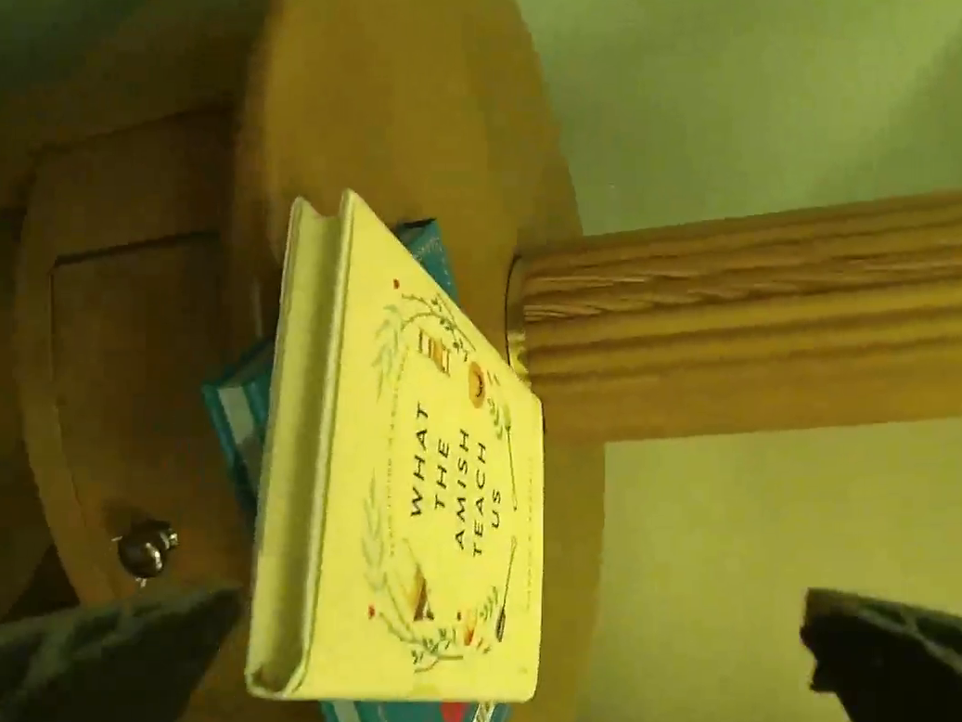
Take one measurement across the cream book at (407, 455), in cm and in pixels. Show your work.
Physical size ~ 12.9 cm
Endpoints: (389, 700), (422, 268)
Size in pixels = sqrt((422 - 389)**2 + (700 - 268)**2) = 433 px
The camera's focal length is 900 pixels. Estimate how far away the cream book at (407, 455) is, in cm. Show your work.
Distance from the camera = focal length * physical size / size in pixels = 900 * 12.9 / 433 = 26.8 cm
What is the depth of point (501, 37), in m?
0.539
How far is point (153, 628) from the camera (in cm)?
9.8
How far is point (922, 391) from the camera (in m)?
0.438
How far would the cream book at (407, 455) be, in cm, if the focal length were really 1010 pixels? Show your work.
Distance from the camera = focal length * physical size / size in pixels = 1010 * 12.9 / 433 = 30.1 cm
